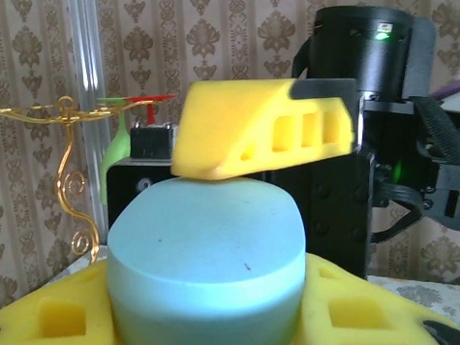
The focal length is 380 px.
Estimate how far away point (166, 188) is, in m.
0.091
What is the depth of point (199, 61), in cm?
74.3
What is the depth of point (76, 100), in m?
0.804
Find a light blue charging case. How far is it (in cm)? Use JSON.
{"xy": [206, 259], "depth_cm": 6.4}
